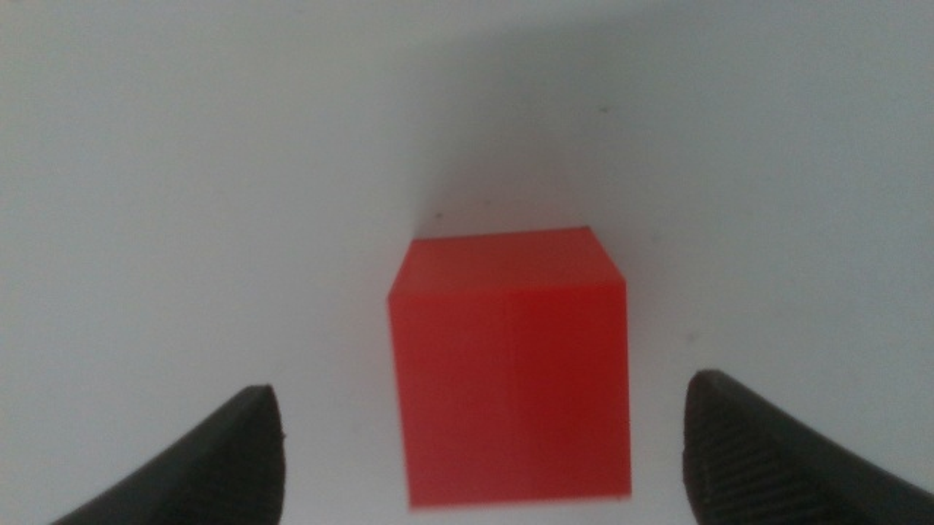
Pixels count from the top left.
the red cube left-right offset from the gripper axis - 4 mm to the right
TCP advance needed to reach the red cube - 21 mm
